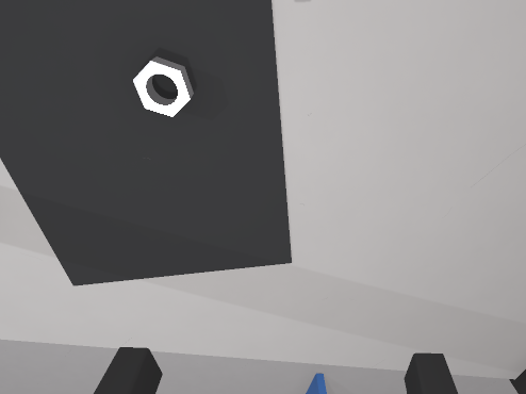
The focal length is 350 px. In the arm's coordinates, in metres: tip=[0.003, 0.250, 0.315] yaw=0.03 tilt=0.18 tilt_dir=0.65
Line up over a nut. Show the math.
Nut: pixel (153, 96)
Going straight down, the gripper lands at: (265, 116)
Error right in the picture ≈ -0.092 m
Error up in the picture ≈ 0.022 m
Picture right, in the arm's axes = (cos(yaw), sin(yaw)) = (cos(0.03), sin(0.03)) = (1.000, 0.030)
Picture up, in the arm's axes = (-sin(yaw), cos(yaw)) = (-0.030, 1.000)
Move = error right * picture right + error up * picture up = -0.092 * (1.000, 0.030) + 0.022 * (-0.030, 1.000) = (-0.093, 0.019) m
New position = tip + move = (0.003, 0.250) + (-0.093, 0.019) = (-0.090, 0.269) m
Length of the move = sqrt((-0.093)^2 + 0.019^2) = 0.095 m
Lined up before moving (within 0.02 m)? 0.095 >= 0.02, so no
